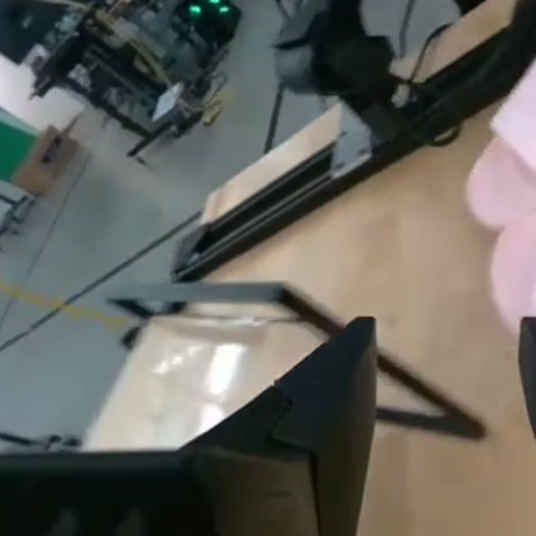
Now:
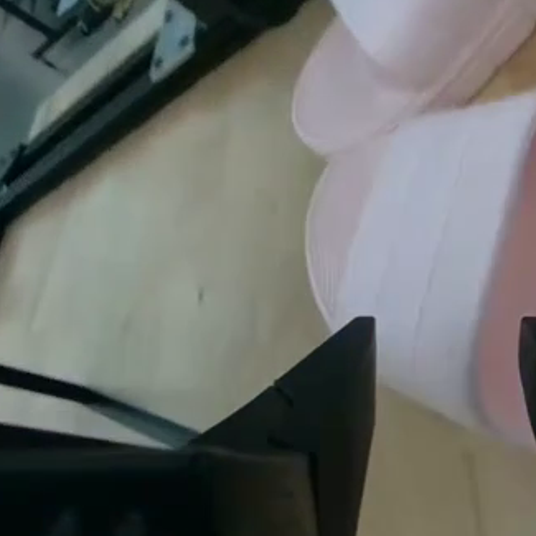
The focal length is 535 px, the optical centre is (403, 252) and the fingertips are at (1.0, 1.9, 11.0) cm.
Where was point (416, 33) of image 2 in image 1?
out of view
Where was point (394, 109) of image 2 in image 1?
out of view
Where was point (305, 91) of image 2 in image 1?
[475, 184]
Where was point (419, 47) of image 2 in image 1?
out of view
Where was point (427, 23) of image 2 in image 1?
out of view
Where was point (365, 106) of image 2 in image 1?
[523, 195]
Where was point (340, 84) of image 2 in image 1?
[503, 181]
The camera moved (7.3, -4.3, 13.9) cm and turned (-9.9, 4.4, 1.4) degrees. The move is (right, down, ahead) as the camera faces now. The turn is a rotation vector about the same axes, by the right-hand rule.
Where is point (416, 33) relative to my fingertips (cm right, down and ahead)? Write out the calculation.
Match in image 1: out of view, so can't triangulate
Depth by eye ≈ 20.6 cm
Right of the camera = (x - centre x) · depth / focal length = (416 - 403) · 20.6 / 535 = 0.5 cm
Down from the camera = (y - centre y) · depth / focal length = (33 - 252) · 20.6 / 535 = -8.4 cm
From the fingertips = (right, down, depth) - fingertips = (0.5, -8.4, 20.6) - (1.0, 1.9, 11.0) = (-0.5, -10.3, 9.6) cm
Would the fingertips close on that exact spot? no
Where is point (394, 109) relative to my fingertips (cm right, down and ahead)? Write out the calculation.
Match in image 1: out of view, so can't triangulate
Depth by eye ≈ 23.0 cm
Right of the camera = (x - centre x) · depth / focal length = (394 - 403) · 23.0 / 535 = -0.4 cm
Down from the camera = (y - centre y) · depth / focal length = (109 - 252) · 23.0 / 535 = -6.1 cm
From the fingertips = (right, down, depth) - fingertips = (-0.4, -6.1, 23.0) - (1.0, 1.9, 11.0) = (-1.4, -8.0, 12.0) cm
Would the fingertips close on that exact spot? no
